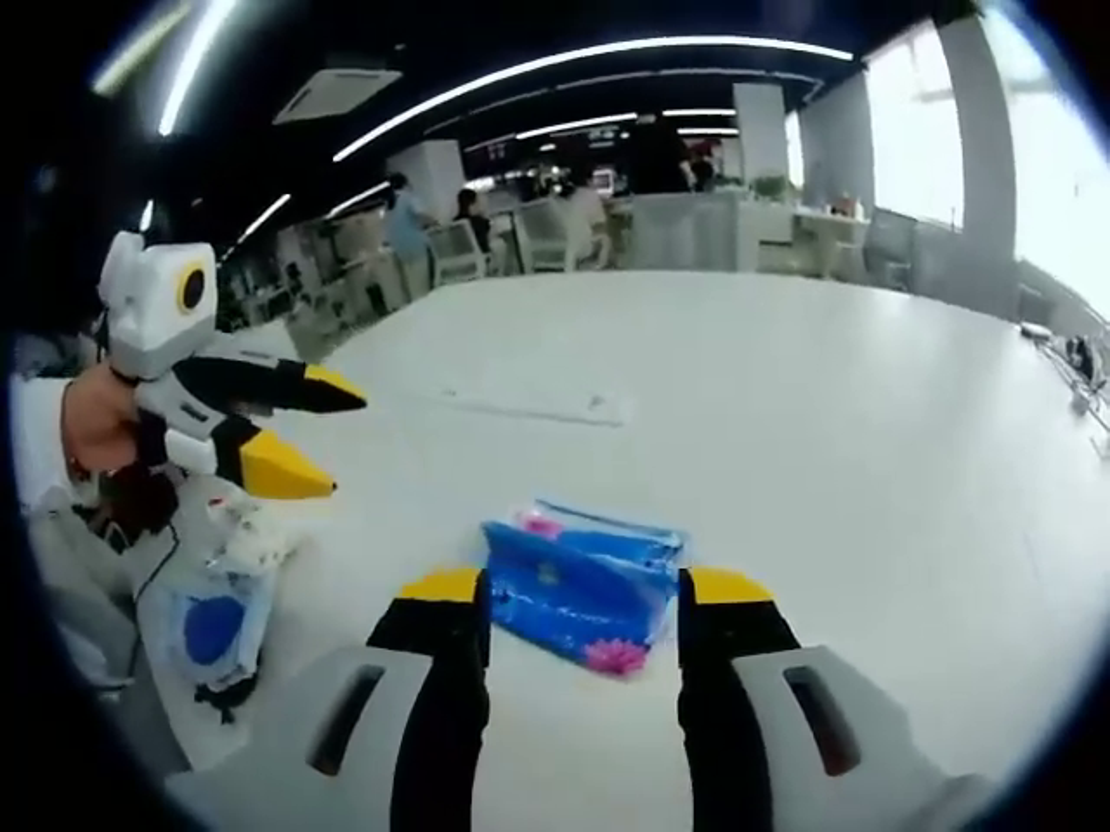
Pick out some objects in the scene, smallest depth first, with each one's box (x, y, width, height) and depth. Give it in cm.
- green potted plant: [751, 175, 36, 26], 248.9 cm
- white office chair: [515, 198, 61, 74], 254.5 cm
- white office chair: [428, 220, 59, 68], 273.8 cm

